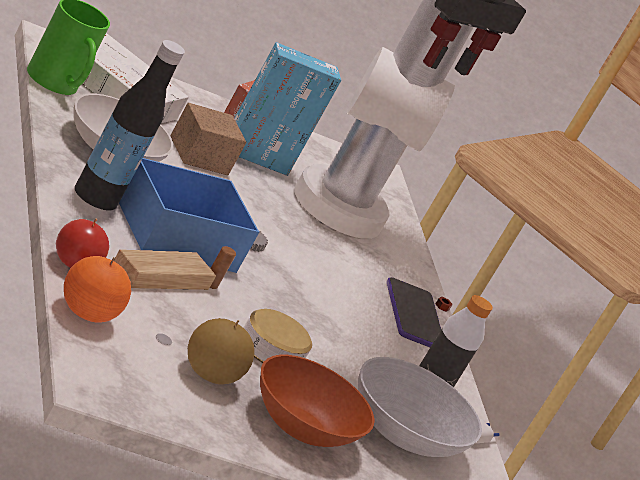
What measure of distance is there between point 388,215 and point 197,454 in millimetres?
779

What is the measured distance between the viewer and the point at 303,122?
3.298 metres

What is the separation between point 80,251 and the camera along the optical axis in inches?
109.70

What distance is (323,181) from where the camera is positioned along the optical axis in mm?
3290

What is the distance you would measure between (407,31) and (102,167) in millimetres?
501

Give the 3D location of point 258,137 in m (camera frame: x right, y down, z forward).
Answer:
(-0.086, -0.144, 3.301)

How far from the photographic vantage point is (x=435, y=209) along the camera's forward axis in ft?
13.864

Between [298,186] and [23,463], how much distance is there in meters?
0.650

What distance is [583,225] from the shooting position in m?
4.158

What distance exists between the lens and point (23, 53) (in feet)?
10.735

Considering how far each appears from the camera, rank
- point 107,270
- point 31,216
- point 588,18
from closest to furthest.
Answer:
1. point 107,270
2. point 31,216
3. point 588,18

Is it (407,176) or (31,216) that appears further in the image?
(407,176)

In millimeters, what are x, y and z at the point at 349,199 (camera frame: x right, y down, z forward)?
(41, -56, 3267)

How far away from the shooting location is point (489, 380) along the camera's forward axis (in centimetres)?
455.5

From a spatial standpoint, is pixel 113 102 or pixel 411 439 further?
pixel 113 102

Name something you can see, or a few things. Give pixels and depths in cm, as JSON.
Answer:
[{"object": "cylinder", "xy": [222, 265], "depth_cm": 293.2}]

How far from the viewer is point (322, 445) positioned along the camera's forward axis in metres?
2.718

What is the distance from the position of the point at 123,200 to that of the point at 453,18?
19.66 inches
